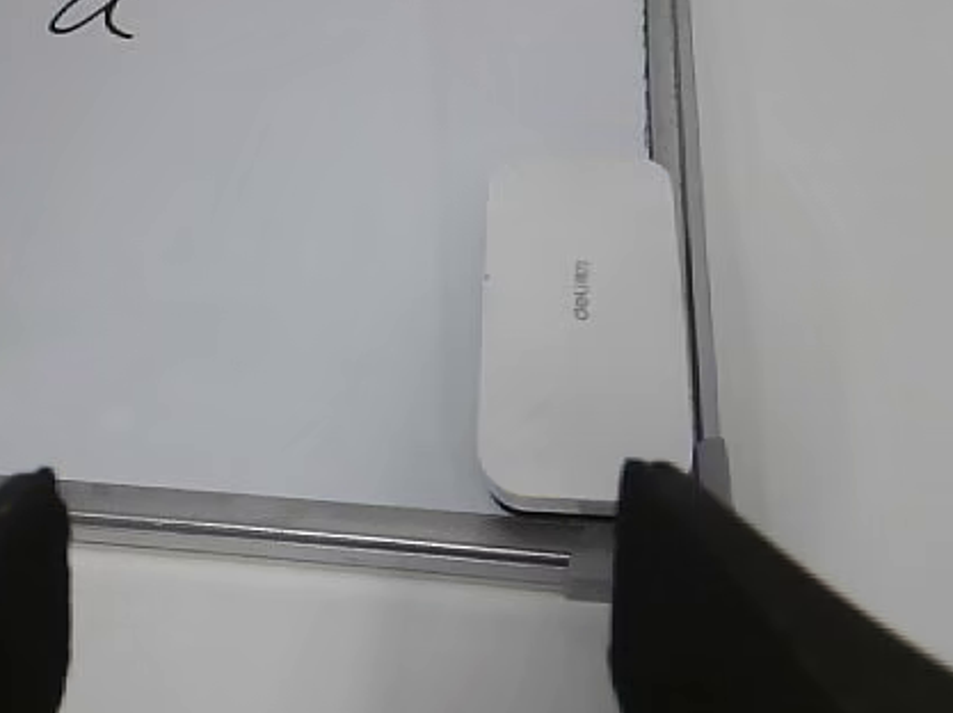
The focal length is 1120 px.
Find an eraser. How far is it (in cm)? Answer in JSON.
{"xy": [581, 334], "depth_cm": 34.7}
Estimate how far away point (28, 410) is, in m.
0.394
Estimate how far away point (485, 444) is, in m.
0.330
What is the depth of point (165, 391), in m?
0.392
